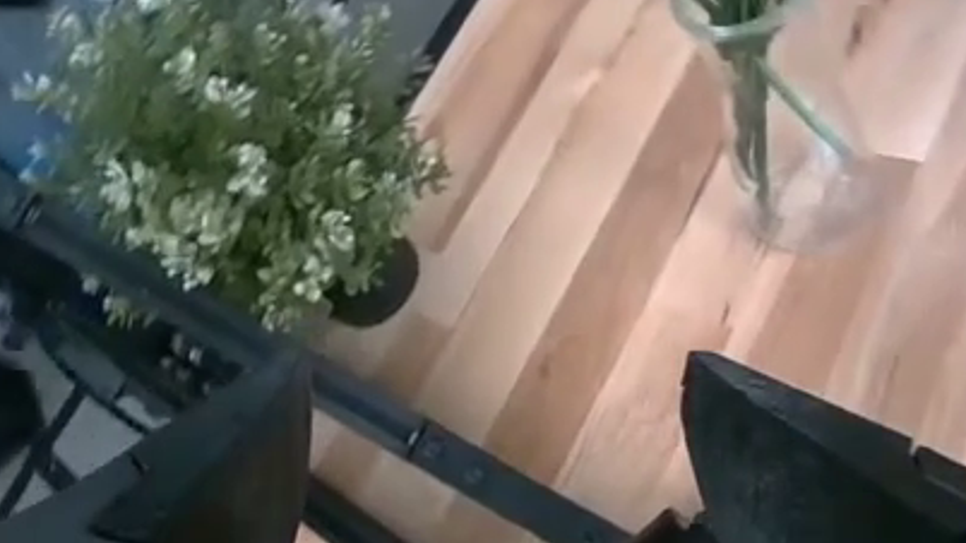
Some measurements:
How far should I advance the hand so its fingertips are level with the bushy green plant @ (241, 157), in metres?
Around 0.201 m

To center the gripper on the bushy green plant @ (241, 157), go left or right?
Left

